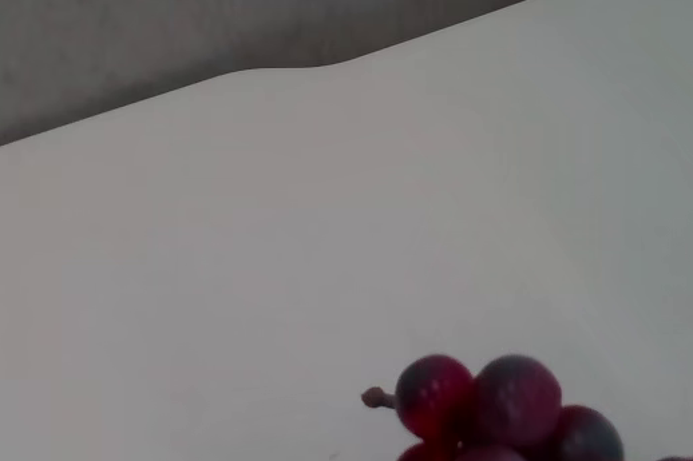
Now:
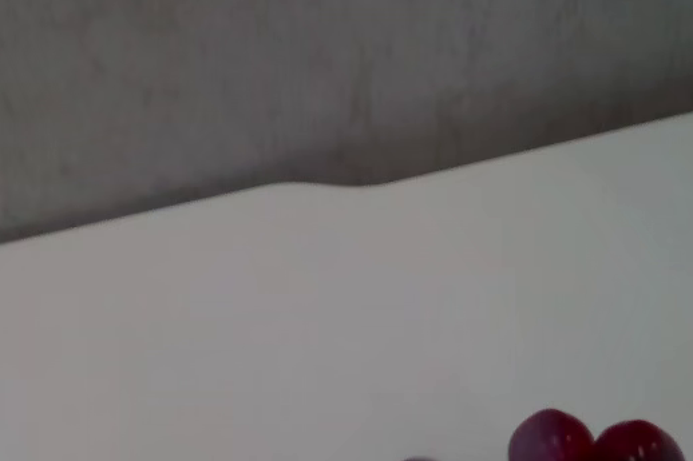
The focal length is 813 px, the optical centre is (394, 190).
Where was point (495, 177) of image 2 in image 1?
[461, 41]
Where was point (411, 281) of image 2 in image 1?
[380, 157]
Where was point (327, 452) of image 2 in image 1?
[307, 335]
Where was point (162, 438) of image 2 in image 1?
[139, 339]
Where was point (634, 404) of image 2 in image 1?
[615, 256]
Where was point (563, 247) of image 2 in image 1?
[536, 107]
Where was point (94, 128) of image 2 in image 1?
[28, 30]
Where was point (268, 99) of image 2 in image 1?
out of view
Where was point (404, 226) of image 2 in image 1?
[369, 102]
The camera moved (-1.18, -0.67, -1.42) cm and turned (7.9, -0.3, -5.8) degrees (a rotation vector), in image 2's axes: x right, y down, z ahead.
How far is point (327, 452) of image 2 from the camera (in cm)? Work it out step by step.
In image 1: (307, 335)
Lens distortion: small
Corrected for the turn = (307, 335) rotated by (-7.9, 0.3, 5.8) degrees = (288, 444)
Parallax in x = 288 - 327 = -39 px
Pixels from centre = 288 - 394 = -106 px
Depth = (focal length × move right - pixels from centre × move ahead) / parallax = (813 × (-1.18) - (-106) × (-1.42)) / (-39) = (-959.34 - 150.52) / (-39) = -1109.86 / (-39) = 28.5 cm
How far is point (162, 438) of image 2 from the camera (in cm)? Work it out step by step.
In image 1: (139, 339)
Lens distortion: small
Corrected for the turn = (139, 339) rotated by (-7.9, 0.3, 5.8) degrees = (115, 430)
Parallax in x = 115 - 162 = -47 px
Pixels from centre = 115 - 394 = -279 px
Depth = (focal length × move right - pixels from centre × move ahead) / parallax = (813 × (-1.18) - (-279) × (-1.42)) / (-47) = (-959.34 - 396.18) / (-47) = -1355.52 / (-47) = 28.8 cm
